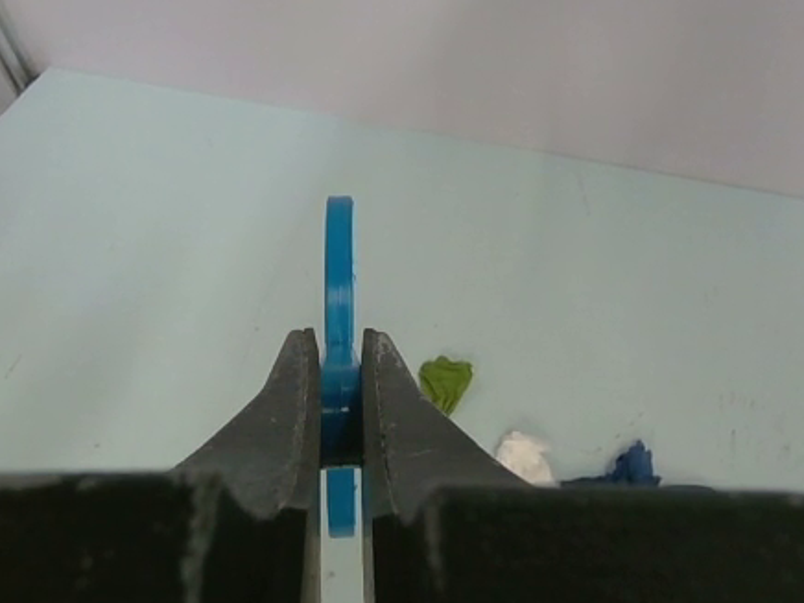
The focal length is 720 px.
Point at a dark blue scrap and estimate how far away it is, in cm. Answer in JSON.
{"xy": [631, 467], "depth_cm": 50.0}
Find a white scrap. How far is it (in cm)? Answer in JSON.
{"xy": [524, 456], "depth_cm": 52.6}
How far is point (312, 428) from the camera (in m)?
0.096
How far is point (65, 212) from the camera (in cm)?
74.7
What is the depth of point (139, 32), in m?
0.817
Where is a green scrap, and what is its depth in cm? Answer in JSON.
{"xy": [449, 378], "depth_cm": 57.0}
